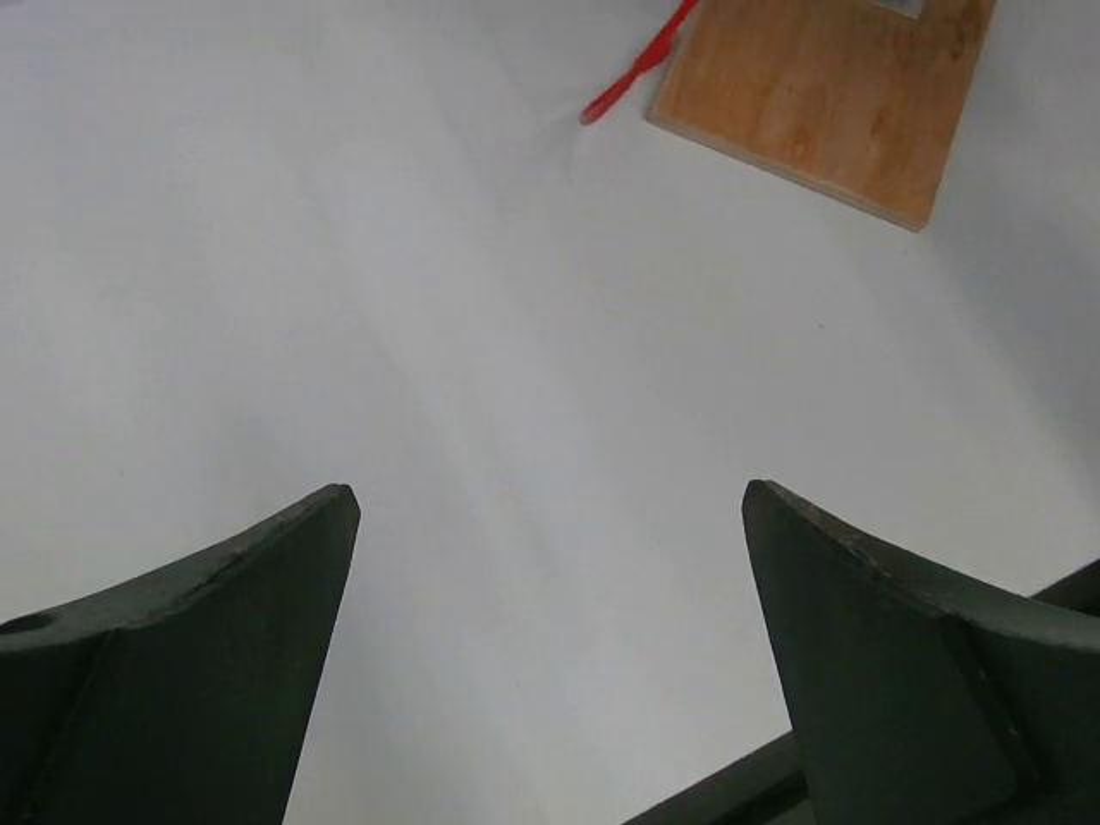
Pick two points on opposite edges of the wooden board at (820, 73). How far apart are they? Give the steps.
Real size ≈ 21.7 cm
Endpoints: (690, 33), (959, 116)
Size in pixels = √((959 - 690)² + (116 - 33)²) = 282 px
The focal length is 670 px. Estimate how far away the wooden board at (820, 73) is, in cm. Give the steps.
Distance from the camera = focal length · real size / size in pixels = 670 · 21.7 / 282 = 51.6 cm
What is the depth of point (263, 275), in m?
0.46
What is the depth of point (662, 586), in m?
0.43
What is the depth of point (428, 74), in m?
0.50
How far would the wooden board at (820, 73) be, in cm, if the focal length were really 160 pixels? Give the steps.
Distance from the camera = focal length · real size / size in pixels = 160 · 21.7 / 282 = 12.3 cm
